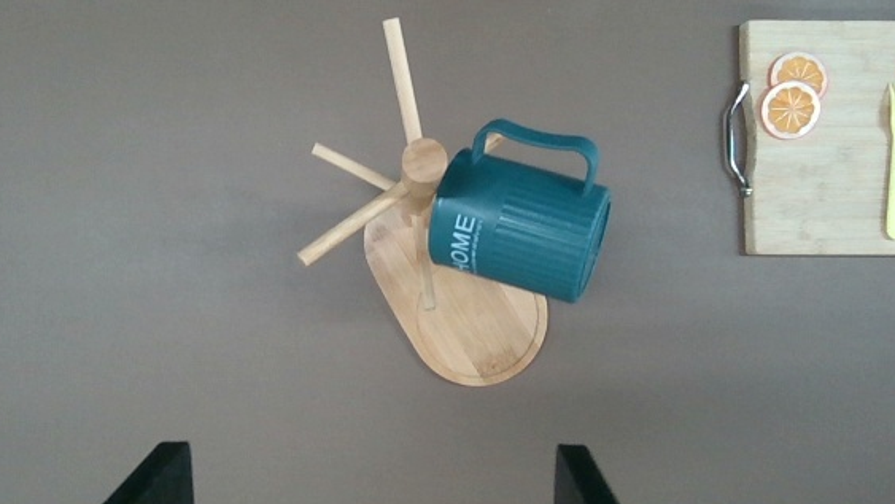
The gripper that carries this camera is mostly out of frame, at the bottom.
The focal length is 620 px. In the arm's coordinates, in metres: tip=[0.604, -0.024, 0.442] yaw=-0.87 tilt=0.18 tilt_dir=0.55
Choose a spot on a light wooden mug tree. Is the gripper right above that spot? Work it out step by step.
Light wooden mug tree: pixel (472, 328)
Where the gripper would land: (391, 351)
Offset right in the image ≈ 0.080 m
Offset up in the image ≈ 0.022 m
Image right, in the arm's axes = (cos(yaw), sin(yaw)) = (cos(-0.87), sin(-0.87)) = (0.645, -0.764)
Image up, in the arm's axes = (-sin(yaw), cos(yaw)) = (0.764, 0.645)
Move = offset right × image right + offset up × image up = 0.080 × (0.645, -0.764) + 0.022 × (0.764, 0.645) = (0.068, -0.047) m
Goal = tip + move = (0.604, -0.024) + (0.068, -0.047) = (0.672, -0.071) m
Distance to move = √(0.068² + (-0.047)²) = 0.083 m
Lined up (within 0.02 m)? 0.083 ≥ 0.02, so no
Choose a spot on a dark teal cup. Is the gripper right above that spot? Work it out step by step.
Dark teal cup: pixel (514, 224)
Where the gripper would land: (391, 351)
Offset right in the image ≈ 0.077 m
Offset up in the image ≈ 0.092 m
Image right, in the arm's axes = (cos(yaw), sin(yaw)) = (cos(-0.87), sin(-0.87)) = (0.645, -0.764)
Image up, in the arm's axes = (-sin(yaw), cos(yaw)) = (0.764, 0.645)
Move = offset right × image right + offset up × image up = 0.077 × (0.645, -0.764) + 0.092 × (0.764, 0.645) = (0.120, 0.001) m
Goal = tip + move = (0.604, -0.024) + (0.120, 0.001) = (0.724, -0.023) m
Distance to move = √(0.120² + 0.001²) = 0.120 m
Lined up (within 0.02 m)? 0.120 ≥ 0.02, so no
